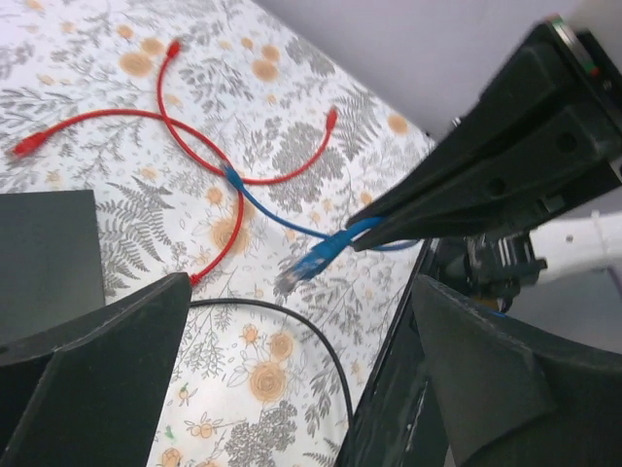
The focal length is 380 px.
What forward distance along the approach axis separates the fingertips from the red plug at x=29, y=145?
24.8 cm
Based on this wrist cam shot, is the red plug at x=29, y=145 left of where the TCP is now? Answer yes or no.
yes
